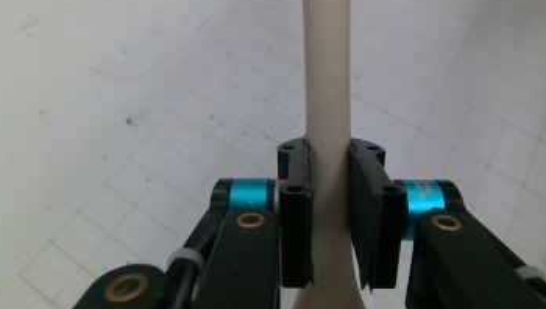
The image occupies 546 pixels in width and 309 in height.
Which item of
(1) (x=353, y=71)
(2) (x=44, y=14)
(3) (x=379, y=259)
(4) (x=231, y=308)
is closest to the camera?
(4) (x=231, y=308)

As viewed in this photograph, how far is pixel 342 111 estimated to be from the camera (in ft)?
0.31

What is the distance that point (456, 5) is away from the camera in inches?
10.47

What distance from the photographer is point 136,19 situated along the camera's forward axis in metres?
0.26

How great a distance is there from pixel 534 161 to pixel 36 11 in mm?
368

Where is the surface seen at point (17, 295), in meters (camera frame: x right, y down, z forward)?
(-0.129, 0.071, 0.180)

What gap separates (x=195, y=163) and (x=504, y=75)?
0.744 ft

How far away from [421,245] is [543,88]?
0.799 feet

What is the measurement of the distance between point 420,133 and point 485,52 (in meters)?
0.10

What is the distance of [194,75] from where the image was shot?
23.7 centimetres

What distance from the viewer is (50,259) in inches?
7.35

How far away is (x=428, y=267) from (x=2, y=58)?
11.66 inches

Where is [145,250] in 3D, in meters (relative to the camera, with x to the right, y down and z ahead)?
(-0.068, 0.052, 0.188)

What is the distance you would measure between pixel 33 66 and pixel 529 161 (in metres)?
0.34

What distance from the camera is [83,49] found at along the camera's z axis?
9.76 inches

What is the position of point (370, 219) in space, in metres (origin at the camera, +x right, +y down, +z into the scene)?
(0.023, 0.015, 0.077)

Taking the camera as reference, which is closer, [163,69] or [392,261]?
[392,261]

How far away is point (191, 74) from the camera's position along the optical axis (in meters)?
0.24

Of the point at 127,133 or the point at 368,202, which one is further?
the point at 127,133

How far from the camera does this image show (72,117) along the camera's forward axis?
0.22 m

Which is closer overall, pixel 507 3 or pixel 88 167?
pixel 88 167

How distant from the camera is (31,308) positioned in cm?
17.7

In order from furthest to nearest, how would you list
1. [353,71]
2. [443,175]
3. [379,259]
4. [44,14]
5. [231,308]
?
[44,14] → [353,71] → [443,175] → [379,259] → [231,308]
